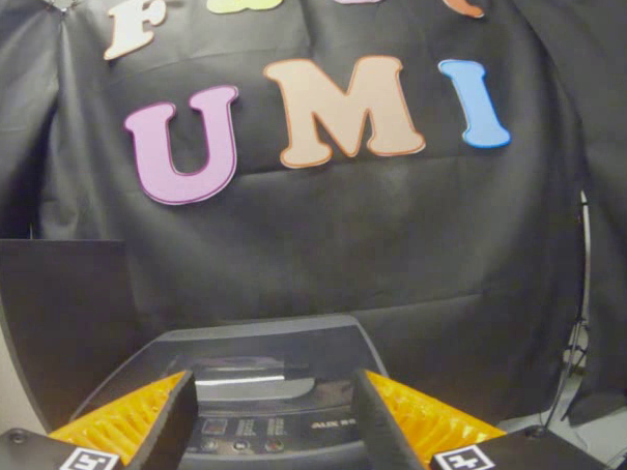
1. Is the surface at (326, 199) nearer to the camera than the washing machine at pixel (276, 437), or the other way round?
The washing machine at pixel (276, 437).
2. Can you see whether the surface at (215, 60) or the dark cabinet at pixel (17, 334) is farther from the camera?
The surface at (215, 60).
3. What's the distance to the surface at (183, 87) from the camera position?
708 millimetres.
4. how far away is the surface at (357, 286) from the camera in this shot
725 millimetres.
